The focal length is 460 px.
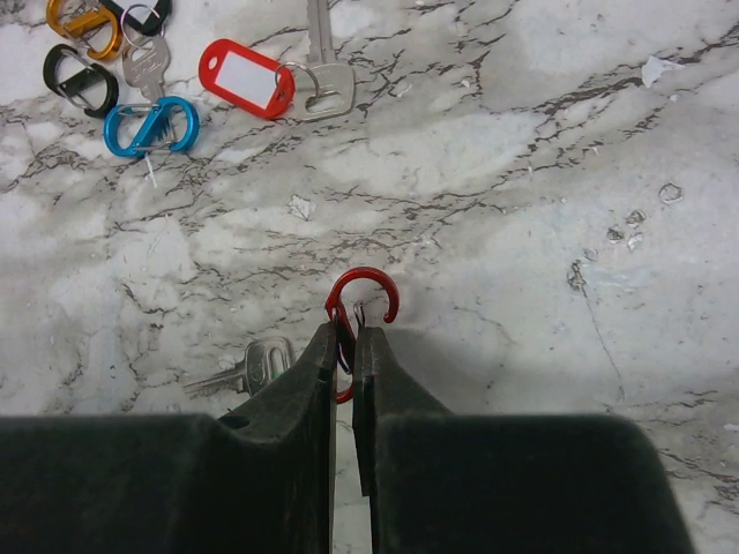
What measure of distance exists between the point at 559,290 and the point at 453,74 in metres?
0.081

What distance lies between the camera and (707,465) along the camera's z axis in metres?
0.128

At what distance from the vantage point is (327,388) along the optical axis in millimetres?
92

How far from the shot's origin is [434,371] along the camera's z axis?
0.505 ft

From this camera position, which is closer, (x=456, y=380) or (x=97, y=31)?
(x=456, y=380)

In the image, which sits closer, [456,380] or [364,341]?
[364,341]

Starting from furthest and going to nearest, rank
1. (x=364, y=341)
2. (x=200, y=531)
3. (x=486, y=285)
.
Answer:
(x=486, y=285) → (x=364, y=341) → (x=200, y=531)

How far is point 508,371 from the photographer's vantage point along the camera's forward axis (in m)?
0.146

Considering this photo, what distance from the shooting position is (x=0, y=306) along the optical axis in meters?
0.225

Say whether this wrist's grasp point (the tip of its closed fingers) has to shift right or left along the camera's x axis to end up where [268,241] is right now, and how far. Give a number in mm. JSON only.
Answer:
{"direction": "left", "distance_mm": 33}

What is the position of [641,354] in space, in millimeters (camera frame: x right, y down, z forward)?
(80, 23, 134)

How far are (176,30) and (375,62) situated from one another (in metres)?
0.095

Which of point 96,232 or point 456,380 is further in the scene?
point 96,232

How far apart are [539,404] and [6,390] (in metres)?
0.248

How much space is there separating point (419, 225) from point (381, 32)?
0.237 feet

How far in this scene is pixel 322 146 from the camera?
0.558 feet

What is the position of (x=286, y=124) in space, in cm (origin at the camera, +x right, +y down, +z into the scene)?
(-3.3, -6.0, 17.5)

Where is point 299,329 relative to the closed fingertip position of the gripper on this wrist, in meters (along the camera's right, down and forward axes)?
(-0.020, 0.001, 0.022)

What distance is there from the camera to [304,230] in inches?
6.75

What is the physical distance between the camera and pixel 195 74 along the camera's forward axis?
0.623ft

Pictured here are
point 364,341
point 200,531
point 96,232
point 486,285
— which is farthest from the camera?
point 96,232

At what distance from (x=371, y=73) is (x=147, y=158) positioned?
0.347ft

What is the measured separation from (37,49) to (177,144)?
110mm

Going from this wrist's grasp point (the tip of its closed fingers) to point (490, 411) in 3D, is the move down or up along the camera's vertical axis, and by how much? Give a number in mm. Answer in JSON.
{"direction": "down", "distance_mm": 25}

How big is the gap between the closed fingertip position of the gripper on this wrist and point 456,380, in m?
0.038

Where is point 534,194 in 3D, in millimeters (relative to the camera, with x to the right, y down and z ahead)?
(52, -27, 145)

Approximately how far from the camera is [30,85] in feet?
0.731
